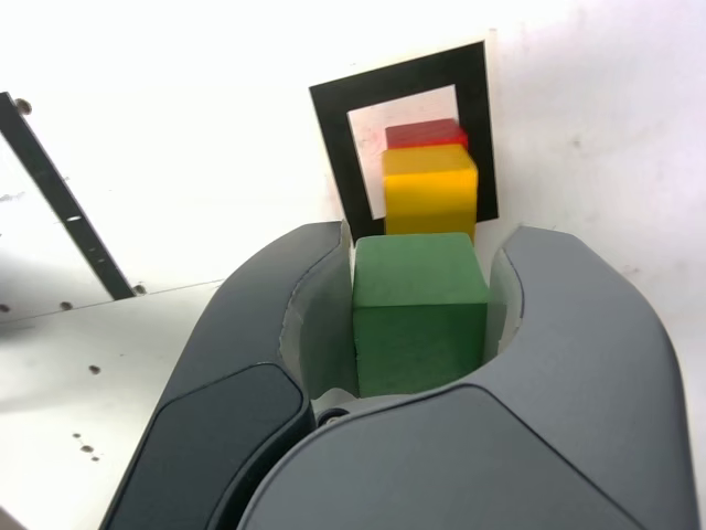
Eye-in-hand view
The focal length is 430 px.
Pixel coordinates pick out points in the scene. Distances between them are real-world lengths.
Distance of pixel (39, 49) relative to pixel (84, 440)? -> Roughly 35.2 cm.
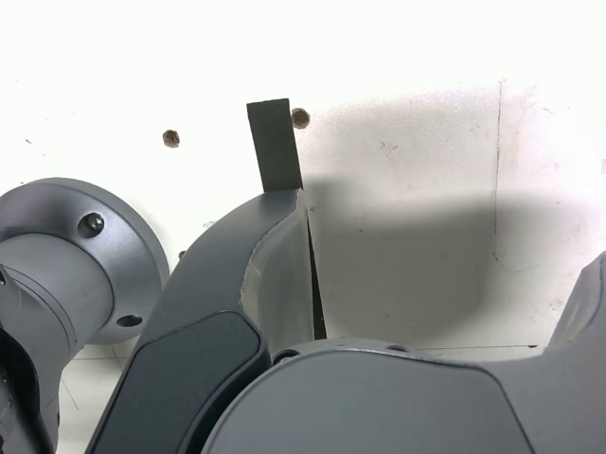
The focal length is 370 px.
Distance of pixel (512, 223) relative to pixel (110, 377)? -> Roughly 27.2 cm.
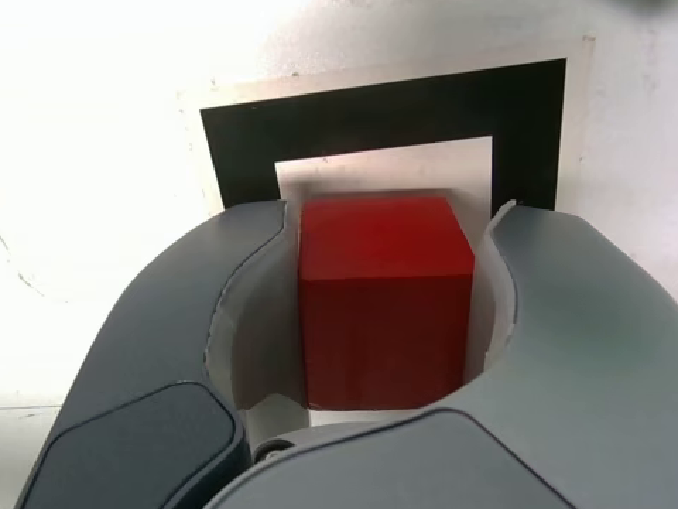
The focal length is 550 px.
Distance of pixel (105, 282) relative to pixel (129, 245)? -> Roughly 1.8 cm.
